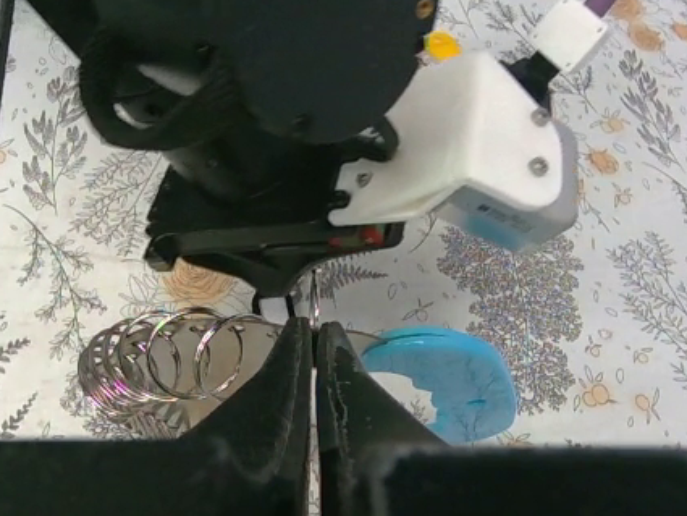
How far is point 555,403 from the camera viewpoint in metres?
0.34

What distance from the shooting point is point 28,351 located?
0.31 meters

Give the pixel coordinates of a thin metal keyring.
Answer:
(314,293)

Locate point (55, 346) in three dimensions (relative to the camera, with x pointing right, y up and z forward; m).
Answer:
(-0.144, -0.044, 0.310)

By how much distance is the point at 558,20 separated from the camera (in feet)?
0.64

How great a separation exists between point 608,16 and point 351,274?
12.68 inches

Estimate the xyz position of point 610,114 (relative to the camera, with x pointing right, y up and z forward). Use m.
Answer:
(0.188, 0.101, 0.452)

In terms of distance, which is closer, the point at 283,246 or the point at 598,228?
the point at 283,246

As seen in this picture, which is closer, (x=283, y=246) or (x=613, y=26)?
(x=283, y=246)

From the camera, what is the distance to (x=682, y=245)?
40.5 centimetres

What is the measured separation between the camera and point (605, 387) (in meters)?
0.35

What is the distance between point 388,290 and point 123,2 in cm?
24.7

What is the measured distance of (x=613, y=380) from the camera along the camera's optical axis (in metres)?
0.35

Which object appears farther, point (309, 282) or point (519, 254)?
point (519, 254)

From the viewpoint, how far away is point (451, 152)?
185 mm

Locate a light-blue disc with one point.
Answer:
(451,377)

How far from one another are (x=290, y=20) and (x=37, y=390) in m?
0.25

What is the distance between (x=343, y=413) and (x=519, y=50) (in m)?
0.44

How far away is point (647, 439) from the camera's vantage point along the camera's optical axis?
0.34m
